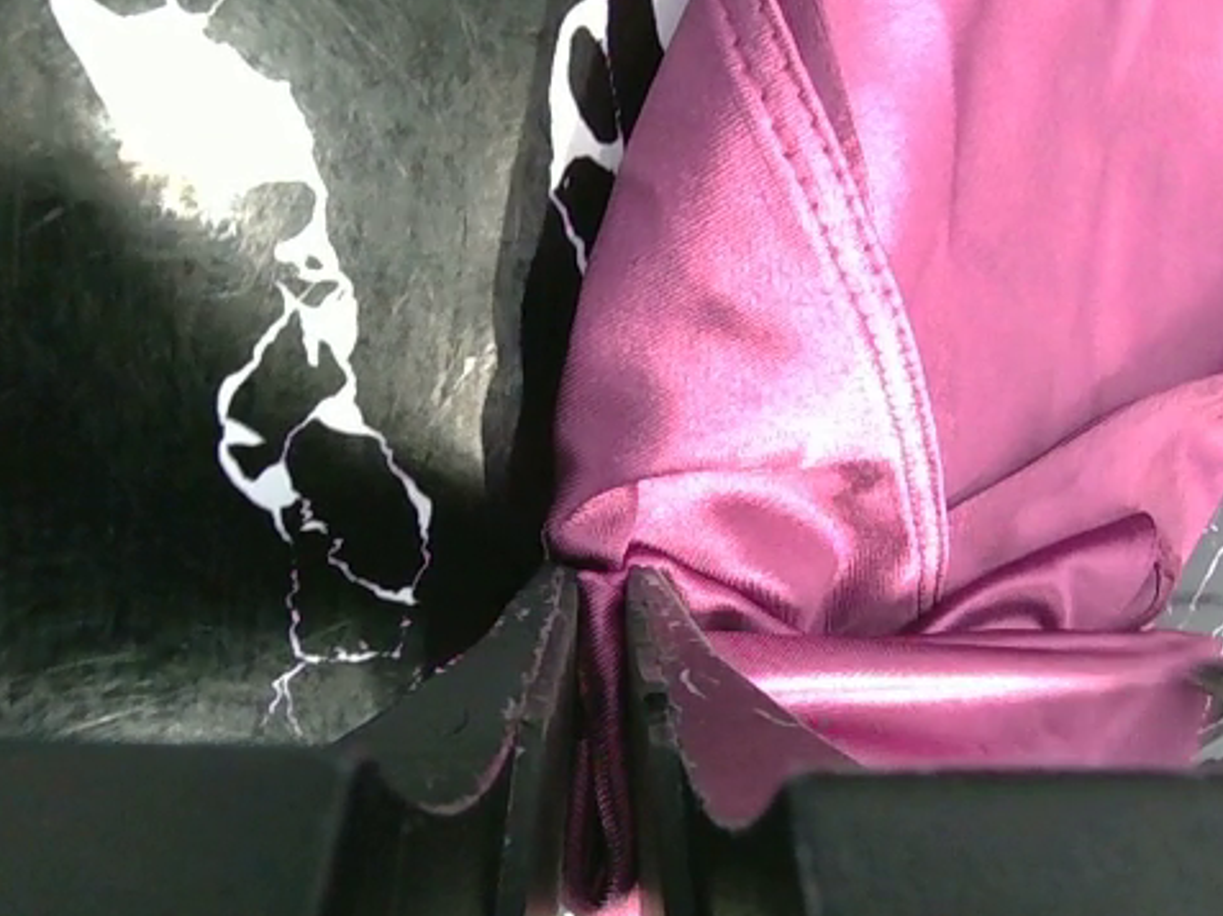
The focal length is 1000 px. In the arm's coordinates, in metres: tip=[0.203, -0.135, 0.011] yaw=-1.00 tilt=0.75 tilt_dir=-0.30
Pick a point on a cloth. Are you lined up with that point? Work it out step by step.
Cloth: at (993, 234)
Going straight down, the gripper lands at: (598, 585)
Offset right in the picture ≈ 0.092 m
Offset up in the picture ≈ 0.042 m
Picture right, in the arm's axes = (cos(yaw), sin(yaw)) = (cos(-1.00), sin(-1.00)) = (0.540, -0.841)
Picture up, in the arm's axes = (-sin(yaw), cos(yaw)) = (0.841, 0.540)
Move = offset right × picture right + offset up × picture up = 0.092 × (0.540, -0.841) + 0.042 × (0.841, 0.540) = (0.085, -0.055) m
Goal = tip + move = (0.203, -0.135) + (0.085, -0.055) = (0.288, -0.190) m
Distance to move = √(0.085² + (-0.055)²) = 0.101 m
Lined up (within 0.02 m)? 0.101 ≥ 0.02, so no
